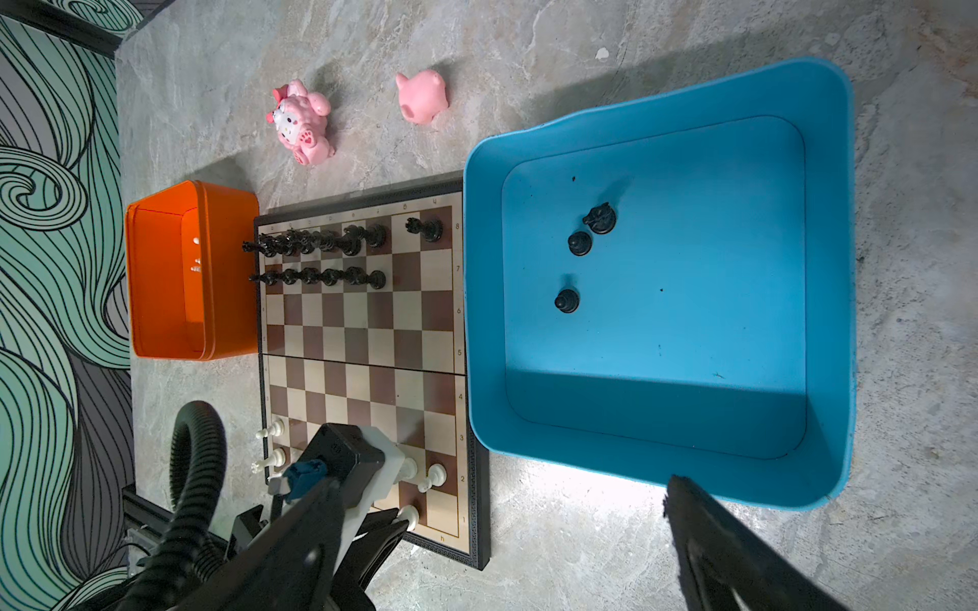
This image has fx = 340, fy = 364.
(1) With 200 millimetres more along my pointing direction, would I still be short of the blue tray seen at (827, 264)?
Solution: no
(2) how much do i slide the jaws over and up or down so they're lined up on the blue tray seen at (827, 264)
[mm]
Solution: 152 millimetres right and 30 millimetres up.
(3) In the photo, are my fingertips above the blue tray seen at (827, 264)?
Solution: No.
